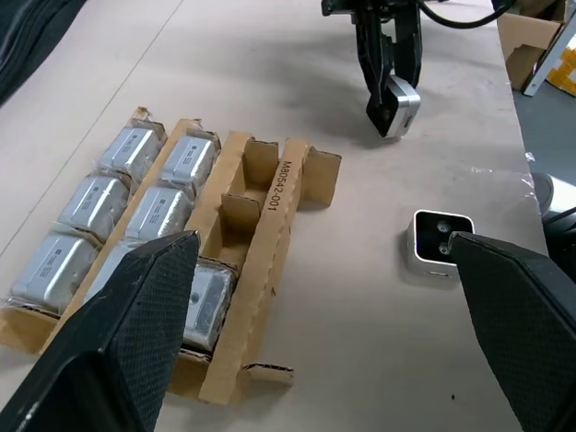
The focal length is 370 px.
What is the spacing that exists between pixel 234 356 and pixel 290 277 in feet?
0.258

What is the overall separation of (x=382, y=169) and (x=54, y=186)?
260 mm

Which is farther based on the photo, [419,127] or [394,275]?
[419,127]

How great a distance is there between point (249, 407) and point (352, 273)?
10.4 centimetres

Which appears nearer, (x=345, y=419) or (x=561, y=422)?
(x=561, y=422)

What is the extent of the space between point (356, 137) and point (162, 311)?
0.268 metres

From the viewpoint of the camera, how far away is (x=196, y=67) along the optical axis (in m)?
0.374

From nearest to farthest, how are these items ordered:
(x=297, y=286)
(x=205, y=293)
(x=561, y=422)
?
1. (x=561, y=422)
2. (x=205, y=293)
3. (x=297, y=286)

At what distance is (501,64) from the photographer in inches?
14.83

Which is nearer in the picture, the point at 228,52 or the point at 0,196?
the point at 0,196

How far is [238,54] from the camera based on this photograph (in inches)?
15.19

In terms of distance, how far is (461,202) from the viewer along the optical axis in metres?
0.277

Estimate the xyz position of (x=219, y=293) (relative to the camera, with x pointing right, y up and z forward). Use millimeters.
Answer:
(-34, -39, 185)

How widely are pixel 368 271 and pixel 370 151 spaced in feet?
0.366

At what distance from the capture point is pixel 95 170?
0.236 metres

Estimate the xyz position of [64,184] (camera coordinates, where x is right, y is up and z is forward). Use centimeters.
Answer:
(-17.7, 2.5, 28.5)

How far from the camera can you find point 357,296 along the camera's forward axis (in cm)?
23.4

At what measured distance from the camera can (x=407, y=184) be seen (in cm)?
28.6

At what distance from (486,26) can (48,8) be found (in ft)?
1.634

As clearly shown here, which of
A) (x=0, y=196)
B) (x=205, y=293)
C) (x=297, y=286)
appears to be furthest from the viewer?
(x=0, y=196)

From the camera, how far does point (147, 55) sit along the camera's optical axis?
0.388 m

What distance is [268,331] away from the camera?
0.221 meters

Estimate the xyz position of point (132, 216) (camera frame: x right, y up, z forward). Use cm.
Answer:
(-9.6, 0.0, 22.5)
